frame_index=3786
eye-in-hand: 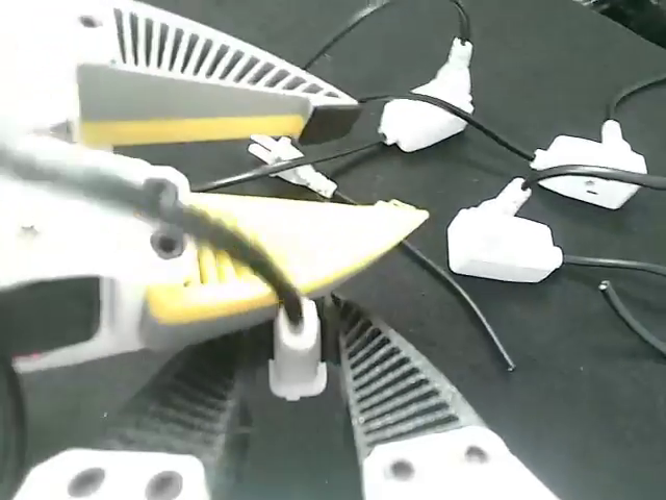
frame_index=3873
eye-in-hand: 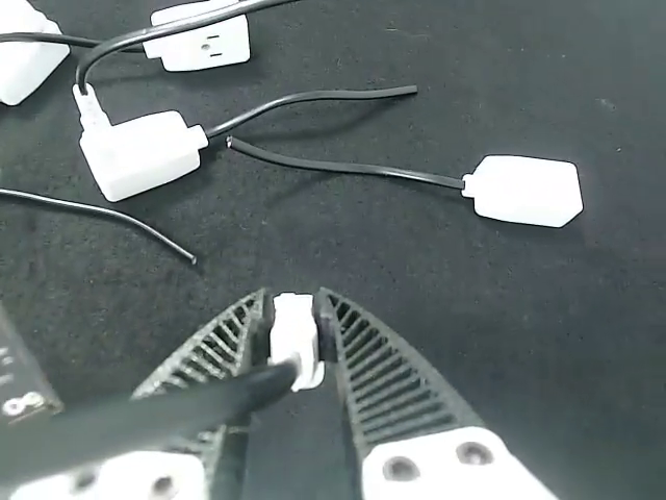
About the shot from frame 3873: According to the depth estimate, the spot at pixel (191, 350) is 10.3 centimeters from the camera.
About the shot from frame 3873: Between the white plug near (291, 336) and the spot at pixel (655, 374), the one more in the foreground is the white plug near (291, 336).
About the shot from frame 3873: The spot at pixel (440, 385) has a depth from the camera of 9.2 centimeters.
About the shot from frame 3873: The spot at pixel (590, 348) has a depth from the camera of 21.8 centimeters.
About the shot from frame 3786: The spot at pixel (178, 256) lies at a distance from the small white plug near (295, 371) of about 4.1 centimeters.
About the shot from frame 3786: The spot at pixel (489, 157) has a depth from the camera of 29.0 centimeters.
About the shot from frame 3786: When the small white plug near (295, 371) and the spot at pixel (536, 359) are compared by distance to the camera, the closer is the small white plug near (295, 371).
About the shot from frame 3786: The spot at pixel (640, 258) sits 26.3 centimeters from the camera.
